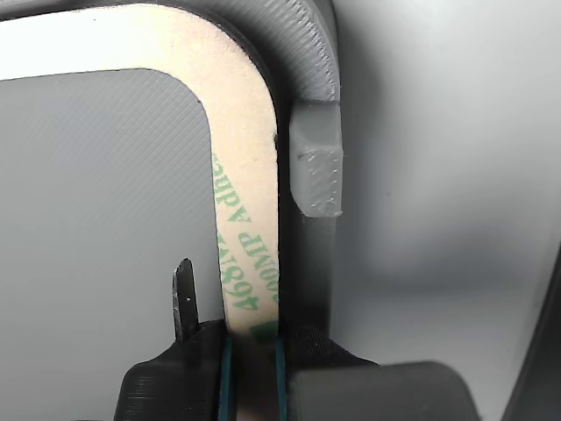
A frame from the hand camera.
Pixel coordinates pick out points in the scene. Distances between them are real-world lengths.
distance between point x=469, y=70 and point x=475, y=62: 3 millimetres
range to point x=475, y=62: 137 millimetres
point x=469, y=70 camera distance: 138 millimetres
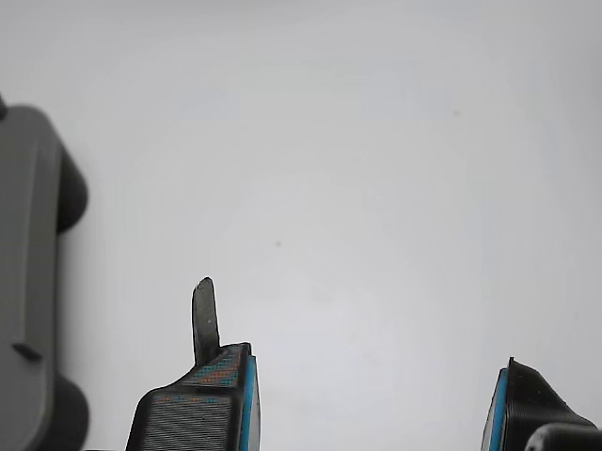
distance between point x=475, y=378 and point x=153, y=18: 283 millimetres
range to point x=475, y=378: 278 millimetres
point x=359, y=379 camera distance: 280 millimetres
